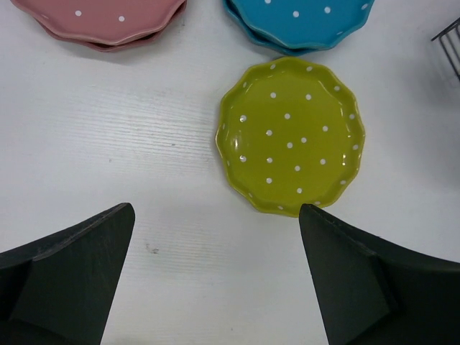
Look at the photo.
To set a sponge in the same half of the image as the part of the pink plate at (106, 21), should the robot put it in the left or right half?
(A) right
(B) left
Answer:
B
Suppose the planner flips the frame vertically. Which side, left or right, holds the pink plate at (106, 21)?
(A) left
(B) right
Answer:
A
